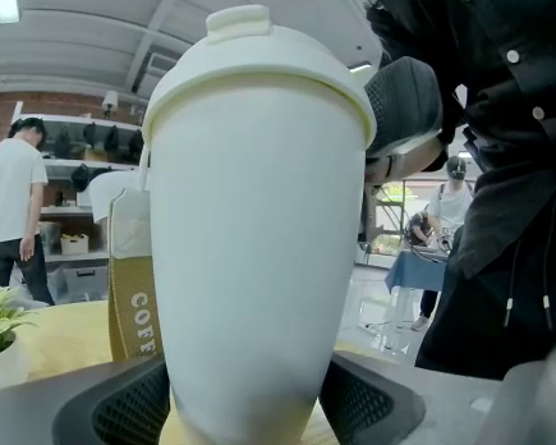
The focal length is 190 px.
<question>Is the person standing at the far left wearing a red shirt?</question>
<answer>No, that person is wearing a white shirt.</answer>
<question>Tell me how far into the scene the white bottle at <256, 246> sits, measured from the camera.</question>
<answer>5.8 cm</answer>
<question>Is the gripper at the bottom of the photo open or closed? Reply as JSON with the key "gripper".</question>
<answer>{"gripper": "open"}</answer>
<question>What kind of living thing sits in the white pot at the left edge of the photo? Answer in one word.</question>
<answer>Plant</answer>
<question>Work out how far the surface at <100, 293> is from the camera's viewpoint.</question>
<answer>131.3 cm</answer>
